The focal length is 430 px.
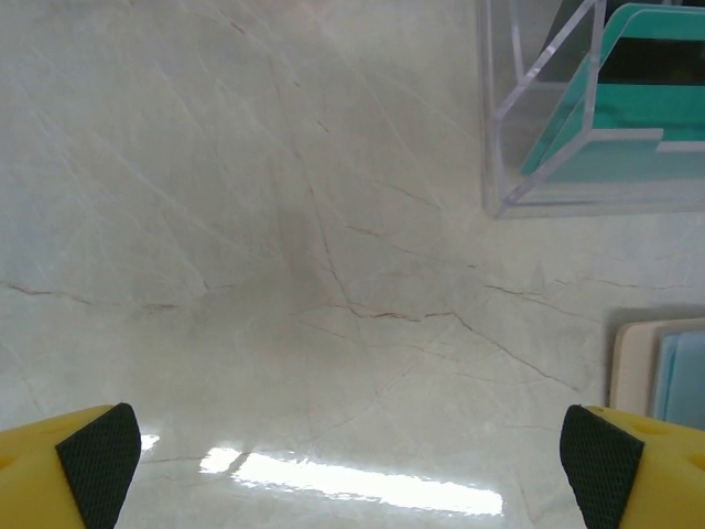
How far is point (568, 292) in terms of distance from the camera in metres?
0.158

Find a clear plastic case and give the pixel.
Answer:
(573, 121)

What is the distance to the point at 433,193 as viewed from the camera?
5.76 inches

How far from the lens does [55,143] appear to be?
0.407 feet

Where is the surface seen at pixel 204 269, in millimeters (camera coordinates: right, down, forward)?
(-44, 1, 134)

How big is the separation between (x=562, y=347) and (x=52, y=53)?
0.191m

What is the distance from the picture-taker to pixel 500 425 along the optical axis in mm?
156

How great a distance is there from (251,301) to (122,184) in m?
0.052

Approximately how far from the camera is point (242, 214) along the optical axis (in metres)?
0.135

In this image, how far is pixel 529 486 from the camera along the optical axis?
159mm

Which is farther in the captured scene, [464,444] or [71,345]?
[464,444]

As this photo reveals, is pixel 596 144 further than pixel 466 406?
No

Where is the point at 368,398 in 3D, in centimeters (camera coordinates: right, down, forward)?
(0.8, 4.5, 14.6)

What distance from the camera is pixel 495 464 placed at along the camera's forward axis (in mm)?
156

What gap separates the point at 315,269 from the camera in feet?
0.459

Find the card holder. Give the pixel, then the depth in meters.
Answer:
(596,171), 0.133 meters

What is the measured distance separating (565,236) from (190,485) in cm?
15.4

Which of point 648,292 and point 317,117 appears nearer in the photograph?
point 317,117
